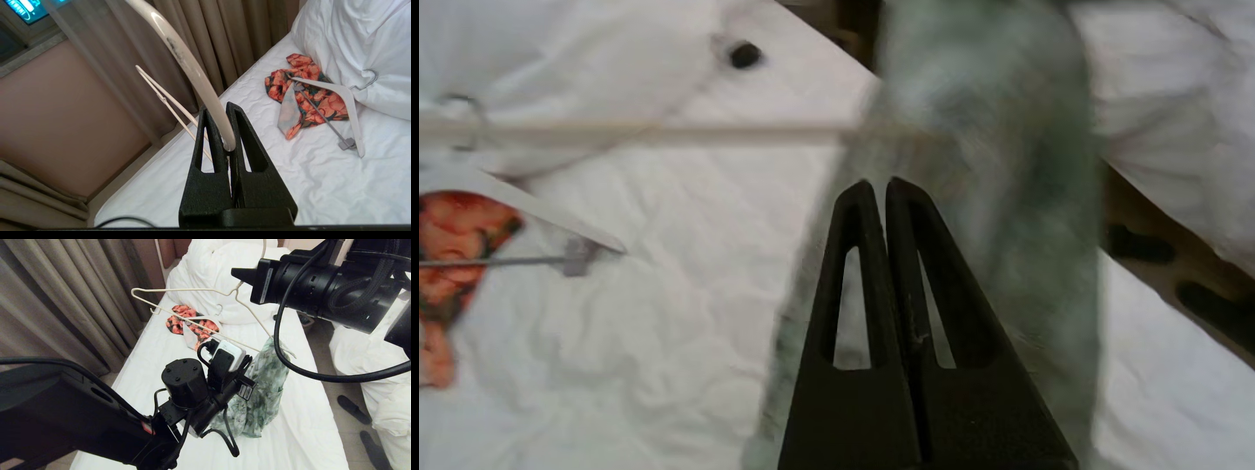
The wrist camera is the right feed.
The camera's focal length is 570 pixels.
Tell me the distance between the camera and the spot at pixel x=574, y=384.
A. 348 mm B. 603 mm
B
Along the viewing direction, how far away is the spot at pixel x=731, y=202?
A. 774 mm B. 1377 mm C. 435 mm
A
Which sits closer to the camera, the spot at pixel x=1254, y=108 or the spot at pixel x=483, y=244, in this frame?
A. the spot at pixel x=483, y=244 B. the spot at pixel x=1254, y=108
A
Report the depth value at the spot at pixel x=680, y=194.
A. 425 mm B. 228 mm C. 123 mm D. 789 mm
D
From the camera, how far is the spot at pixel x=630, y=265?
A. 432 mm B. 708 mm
B
